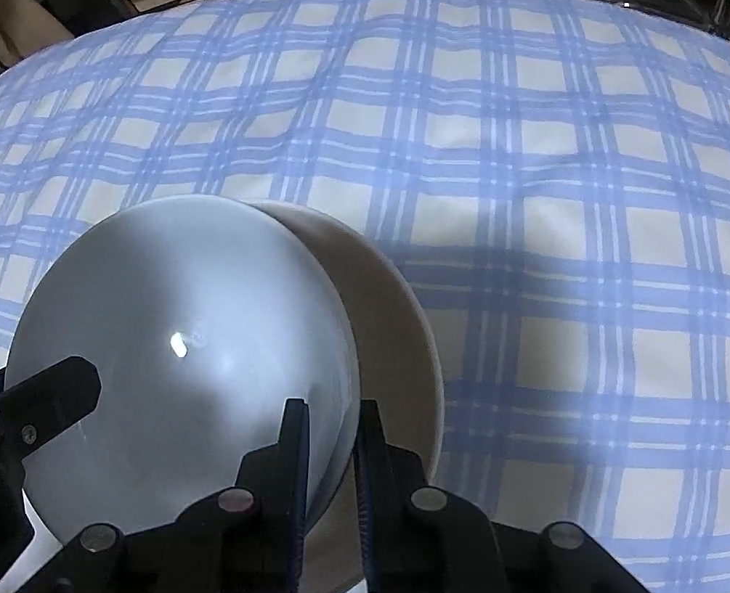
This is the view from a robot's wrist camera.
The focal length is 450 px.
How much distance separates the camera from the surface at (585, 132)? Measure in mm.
198 mm
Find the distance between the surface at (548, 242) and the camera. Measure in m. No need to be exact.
0.18 m
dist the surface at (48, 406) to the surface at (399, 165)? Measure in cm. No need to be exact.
18 cm
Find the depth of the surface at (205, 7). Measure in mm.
302 mm
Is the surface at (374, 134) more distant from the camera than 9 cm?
yes
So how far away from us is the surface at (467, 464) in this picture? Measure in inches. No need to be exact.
6 in
